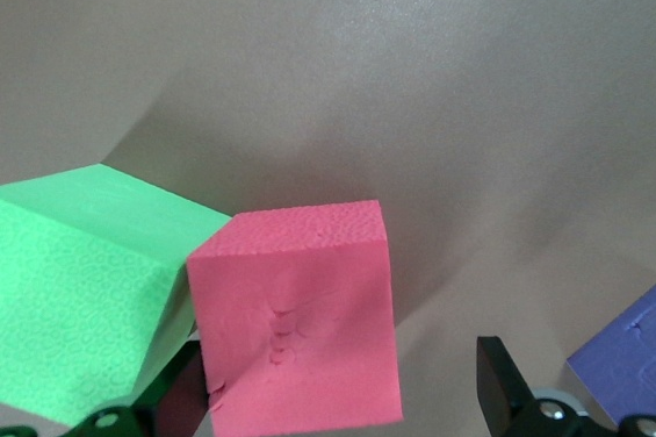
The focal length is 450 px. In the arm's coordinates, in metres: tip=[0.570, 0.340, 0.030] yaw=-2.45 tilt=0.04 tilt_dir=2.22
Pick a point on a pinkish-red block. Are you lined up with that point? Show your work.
Pinkish-red block: at (293, 293)
Going straight down, the gripper lands at: (344, 345)
Error right in the picture ≈ -0.013 m
Error up in the picture ≈ 0.031 m
Picture right, in the arm's axes = (cos(yaw), sin(yaw)) = (cos(-2.45), sin(-2.45)) = (-0.770, -0.638)
Picture up, in the arm's axes = (-sin(yaw), cos(yaw)) = (0.638, -0.770)
Move = error right × picture right + error up × picture up = -0.013 × (-0.770, -0.638) + 0.031 × (0.638, -0.770) = (0.030, -0.016) m
Goal = tip + move = (0.570, 0.340) + (0.030, -0.016) = (0.600, 0.324) m
Length of the move = √(0.030² + (-0.016)²) = 0.034 m
Lined up (within 0.02 m)? 0.034 ≥ 0.02, so no
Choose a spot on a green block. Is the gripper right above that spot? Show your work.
Green block: at (96, 243)
Going straight down, the gripper lands at: (344, 345)
Error right in the picture ≈ -0.068 m
Error up in the picture ≈ 0.048 m
Picture right, in the arm's axes = (cos(yaw), sin(yaw)) = (cos(-2.45), sin(-2.45)) = (-0.770, -0.638)
Picture up, in the arm's axes = (-sin(yaw), cos(yaw)) = (0.638, -0.770)
Move = error right × picture right + error up × picture up = -0.068 × (-0.770, -0.638) + 0.048 × (0.638, -0.770) = (0.083, 0.006) m
Goal = tip + move = (0.570, 0.340) + (0.083, 0.006) = (0.653, 0.346) m
Length of the move = √(0.083² + 0.006²) = 0.083 m
Lined up (within 0.02 m)? 0.083 ≥ 0.02, so no
